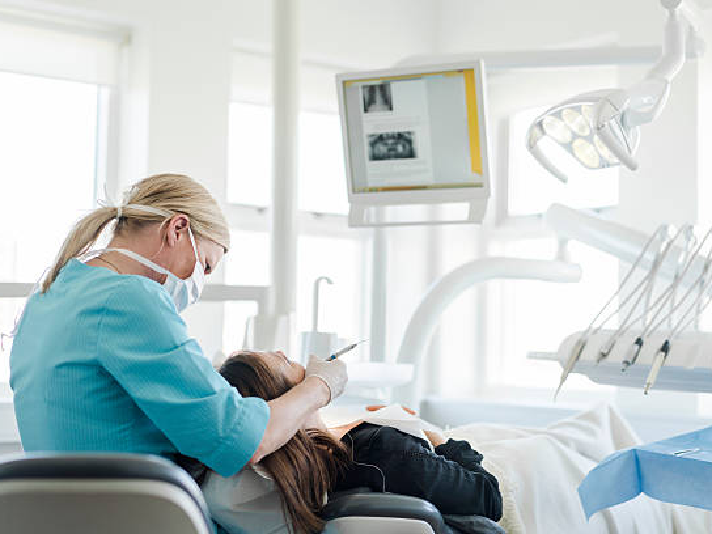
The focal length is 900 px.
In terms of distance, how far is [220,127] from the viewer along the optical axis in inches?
137

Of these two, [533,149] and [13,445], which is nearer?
[533,149]

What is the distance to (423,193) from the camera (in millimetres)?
2624

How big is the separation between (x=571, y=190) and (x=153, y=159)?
5.67 feet

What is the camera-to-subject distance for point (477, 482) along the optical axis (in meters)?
1.67

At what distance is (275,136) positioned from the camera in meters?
2.59

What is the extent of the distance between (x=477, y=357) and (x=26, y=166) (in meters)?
2.10

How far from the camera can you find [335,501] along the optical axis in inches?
59.7

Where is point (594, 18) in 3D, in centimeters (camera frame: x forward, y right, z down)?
(346, 92, -95)

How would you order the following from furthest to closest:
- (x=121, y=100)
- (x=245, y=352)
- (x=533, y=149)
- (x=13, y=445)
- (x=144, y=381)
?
(x=121, y=100)
(x=13, y=445)
(x=533, y=149)
(x=245, y=352)
(x=144, y=381)

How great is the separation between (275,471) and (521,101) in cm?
281

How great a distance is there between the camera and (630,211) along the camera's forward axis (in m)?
3.36

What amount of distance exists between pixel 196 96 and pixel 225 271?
69 cm

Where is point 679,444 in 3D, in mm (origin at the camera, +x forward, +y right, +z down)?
(1854, 665, 364)

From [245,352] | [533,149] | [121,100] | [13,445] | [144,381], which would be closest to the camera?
[144,381]

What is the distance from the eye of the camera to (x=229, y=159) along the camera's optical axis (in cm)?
370

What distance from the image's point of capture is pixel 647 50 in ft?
7.95

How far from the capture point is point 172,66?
11.1ft

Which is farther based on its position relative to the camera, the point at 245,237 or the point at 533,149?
the point at 245,237

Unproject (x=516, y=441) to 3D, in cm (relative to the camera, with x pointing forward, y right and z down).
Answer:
(220, 39, 43)

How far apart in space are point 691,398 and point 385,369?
1187 mm

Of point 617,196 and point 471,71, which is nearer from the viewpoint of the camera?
point 471,71

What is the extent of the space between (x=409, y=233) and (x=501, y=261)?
130 cm
